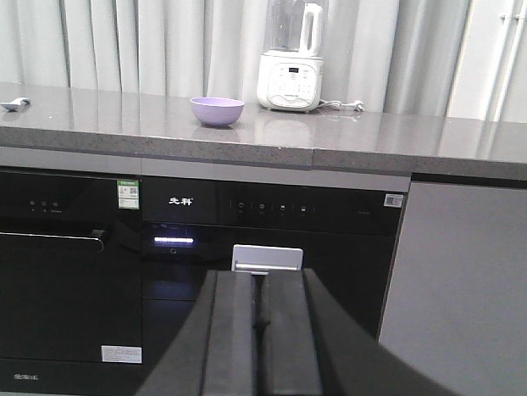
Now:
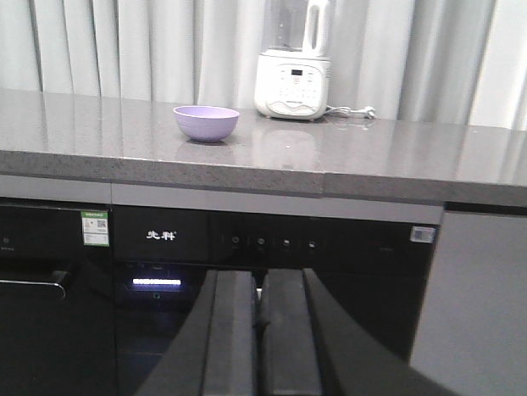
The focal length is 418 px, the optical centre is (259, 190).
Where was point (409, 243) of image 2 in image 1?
[383, 208]
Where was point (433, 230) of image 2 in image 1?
[402, 196]
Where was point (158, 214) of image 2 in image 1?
[178, 184]
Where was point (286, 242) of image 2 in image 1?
[282, 207]
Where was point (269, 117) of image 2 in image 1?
[269, 109]
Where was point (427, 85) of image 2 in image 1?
[409, 82]
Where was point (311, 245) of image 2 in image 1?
[302, 209]
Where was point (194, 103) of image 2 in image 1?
[205, 97]
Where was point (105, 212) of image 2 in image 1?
[136, 181]
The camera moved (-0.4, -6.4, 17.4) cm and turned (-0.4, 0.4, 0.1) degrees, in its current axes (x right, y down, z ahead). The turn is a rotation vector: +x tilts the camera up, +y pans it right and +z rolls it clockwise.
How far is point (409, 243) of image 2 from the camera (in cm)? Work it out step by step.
Same point in image 1: (383, 208)
Lens distortion: small
Without the rotation = (383, 208) rotated by (0.4, -0.4, -0.1) degrees = (380, 205)
Disparity in y = 205 - 243 = -38 px
Pixels from centre = 205 - 190 = 15 px
Depth = (focal length * move down - pixels from centre * move ahead) / disparity = (418 * (-6.4) - 15 * 17.4) / (-38) = (-2675.2 - 261) / (-38) = -2936.2 / (-38) = 77.3 cm
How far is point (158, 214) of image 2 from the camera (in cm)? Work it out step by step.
Same point in image 1: (178, 184)
Lens distortion: small
Without the rotation = (178, 184) rotated by (0.4, -0.4, -0.1) degrees = (175, 181)
Disparity in y = 181 - 214 = -33 px
Pixels from centre = 181 - 190 = -9 px
Depth = (focal length * move down - pixels from centre * move ahead) / disparity = (418 * (-6.4) - (-9) * 17.4) / (-33) = (-2675.2 - (-156.6)) / (-33) = -2518.6 / (-33) = 76.3 cm
